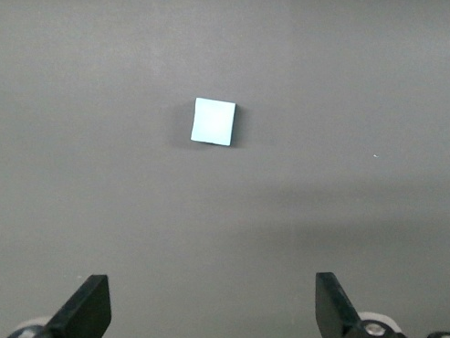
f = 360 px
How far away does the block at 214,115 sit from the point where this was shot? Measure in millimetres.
529
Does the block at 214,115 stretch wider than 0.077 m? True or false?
False
